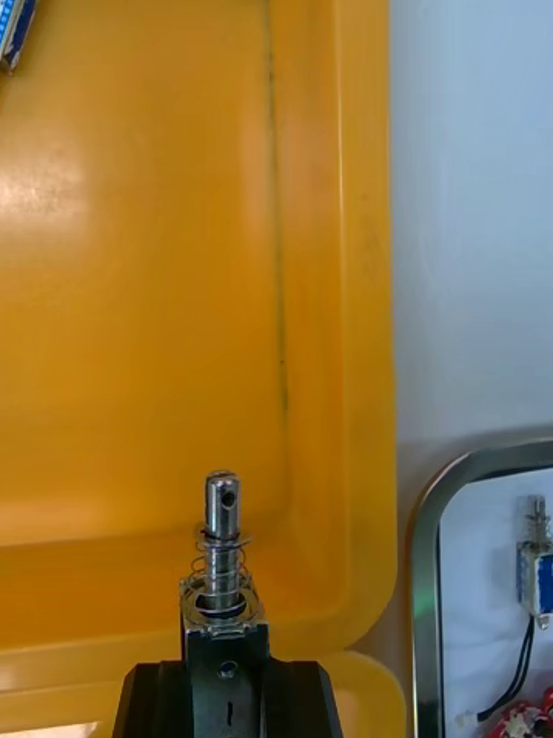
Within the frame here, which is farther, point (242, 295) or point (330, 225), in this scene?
point (242, 295)

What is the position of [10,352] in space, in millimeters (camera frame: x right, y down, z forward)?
(-101, -6, 222)

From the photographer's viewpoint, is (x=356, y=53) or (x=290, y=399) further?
(x=290, y=399)

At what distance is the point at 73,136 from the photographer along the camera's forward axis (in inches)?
8.48

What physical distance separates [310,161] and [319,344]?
0.190 ft

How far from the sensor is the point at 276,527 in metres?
0.249

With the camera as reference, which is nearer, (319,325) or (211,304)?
(319,325)

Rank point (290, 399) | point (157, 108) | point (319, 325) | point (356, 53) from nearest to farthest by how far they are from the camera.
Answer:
point (356, 53) → point (319, 325) → point (157, 108) → point (290, 399)

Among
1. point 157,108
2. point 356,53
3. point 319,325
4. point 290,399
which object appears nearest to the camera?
point 356,53

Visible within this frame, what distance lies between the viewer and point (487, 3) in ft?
0.785

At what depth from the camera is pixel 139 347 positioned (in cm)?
23.2

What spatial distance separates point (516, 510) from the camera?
273 mm

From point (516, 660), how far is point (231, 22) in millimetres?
299

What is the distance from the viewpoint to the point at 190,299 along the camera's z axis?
233 millimetres

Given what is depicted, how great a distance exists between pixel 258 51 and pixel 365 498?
0.163 m

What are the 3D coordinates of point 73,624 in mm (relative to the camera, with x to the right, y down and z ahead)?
(-65, 82, 187)

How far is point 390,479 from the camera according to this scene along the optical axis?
188 millimetres

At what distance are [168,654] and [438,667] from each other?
12.6 centimetres

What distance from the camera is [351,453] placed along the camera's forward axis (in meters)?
0.184

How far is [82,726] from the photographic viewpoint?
0.249 meters

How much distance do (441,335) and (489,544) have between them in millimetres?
97

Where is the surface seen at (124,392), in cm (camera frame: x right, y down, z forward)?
(-6.0, 0.9, 23.3)

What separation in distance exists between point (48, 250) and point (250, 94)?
94mm
